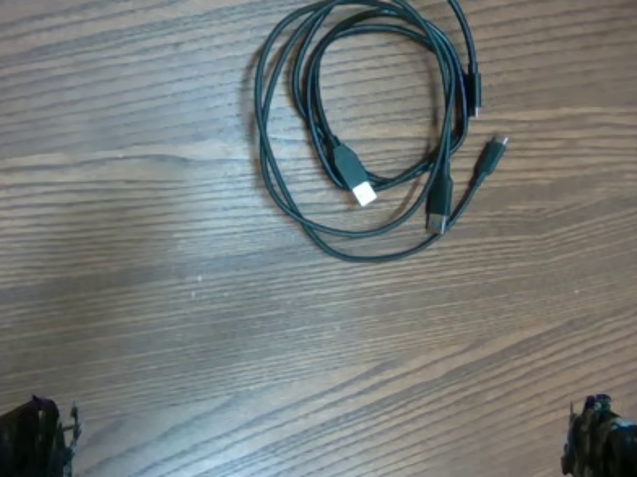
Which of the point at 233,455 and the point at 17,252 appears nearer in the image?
the point at 17,252

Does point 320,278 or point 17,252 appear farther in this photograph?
point 320,278

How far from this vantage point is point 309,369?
0.35m

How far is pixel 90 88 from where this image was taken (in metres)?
0.31

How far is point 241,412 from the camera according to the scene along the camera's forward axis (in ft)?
1.13

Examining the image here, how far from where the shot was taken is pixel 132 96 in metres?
0.32

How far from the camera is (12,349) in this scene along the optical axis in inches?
12.06

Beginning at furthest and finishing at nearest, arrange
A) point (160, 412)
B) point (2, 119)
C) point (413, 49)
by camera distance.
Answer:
point (413, 49)
point (160, 412)
point (2, 119)

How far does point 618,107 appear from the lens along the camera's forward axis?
0.41 meters

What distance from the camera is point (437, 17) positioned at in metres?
0.36

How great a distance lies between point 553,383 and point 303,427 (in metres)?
0.20

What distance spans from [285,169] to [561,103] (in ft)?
0.71

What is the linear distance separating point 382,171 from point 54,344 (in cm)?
23.2

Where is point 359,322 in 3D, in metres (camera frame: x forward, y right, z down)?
(0.362, 0.028, 0.057)

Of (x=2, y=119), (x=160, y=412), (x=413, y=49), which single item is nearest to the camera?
(x=2, y=119)

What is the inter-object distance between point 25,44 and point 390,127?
225mm

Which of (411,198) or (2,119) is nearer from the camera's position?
(2,119)

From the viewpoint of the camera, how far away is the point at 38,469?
0.09 m

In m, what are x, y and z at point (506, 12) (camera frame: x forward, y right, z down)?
(0.377, 0.135, -0.163)

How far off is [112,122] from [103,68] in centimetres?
3.1

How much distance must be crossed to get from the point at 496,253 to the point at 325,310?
0.444ft

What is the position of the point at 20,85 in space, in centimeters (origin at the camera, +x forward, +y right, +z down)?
(29.9, -16.8, -8.7)

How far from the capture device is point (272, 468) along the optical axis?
0.35 metres
